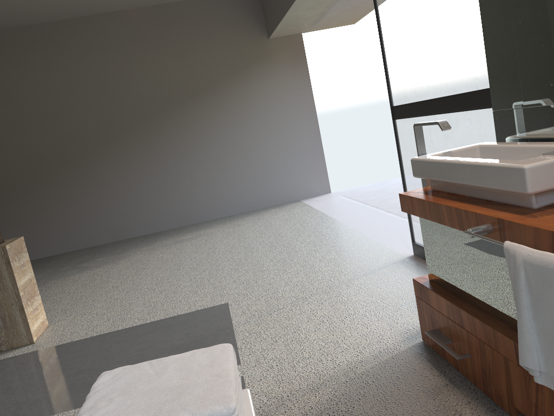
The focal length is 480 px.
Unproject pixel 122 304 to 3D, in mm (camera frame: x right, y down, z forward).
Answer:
(-1204, 786, 3741)

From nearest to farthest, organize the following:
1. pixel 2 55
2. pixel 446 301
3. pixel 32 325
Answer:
1. pixel 446 301
2. pixel 32 325
3. pixel 2 55

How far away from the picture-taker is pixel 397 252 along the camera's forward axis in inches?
143

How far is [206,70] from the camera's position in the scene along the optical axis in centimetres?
662

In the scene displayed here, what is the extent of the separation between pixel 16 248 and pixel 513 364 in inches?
123

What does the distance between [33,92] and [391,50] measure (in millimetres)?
4595

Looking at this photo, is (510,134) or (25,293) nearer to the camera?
(510,134)

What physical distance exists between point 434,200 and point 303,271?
1.92m

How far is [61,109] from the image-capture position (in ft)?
20.9

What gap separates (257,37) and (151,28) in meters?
1.43

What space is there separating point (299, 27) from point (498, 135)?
4.74m

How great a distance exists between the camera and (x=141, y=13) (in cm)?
639

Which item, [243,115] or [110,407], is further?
[243,115]

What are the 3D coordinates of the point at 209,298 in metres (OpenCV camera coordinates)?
(-0.49, 0.68, 3.46)

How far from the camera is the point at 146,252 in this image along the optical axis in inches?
218

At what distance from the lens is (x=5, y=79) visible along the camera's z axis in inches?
245

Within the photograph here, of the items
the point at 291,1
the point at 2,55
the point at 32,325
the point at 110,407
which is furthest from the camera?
the point at 2,55

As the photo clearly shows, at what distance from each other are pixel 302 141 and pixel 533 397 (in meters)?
5.71

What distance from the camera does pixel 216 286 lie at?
12.2 ft

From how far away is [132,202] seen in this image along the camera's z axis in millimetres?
6668

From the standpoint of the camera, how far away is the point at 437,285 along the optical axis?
2.06 meters

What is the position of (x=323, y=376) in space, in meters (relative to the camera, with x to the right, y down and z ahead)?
(0.21, 0.76, 2.11)

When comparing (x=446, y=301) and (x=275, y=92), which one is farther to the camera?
(x=275, y=92)
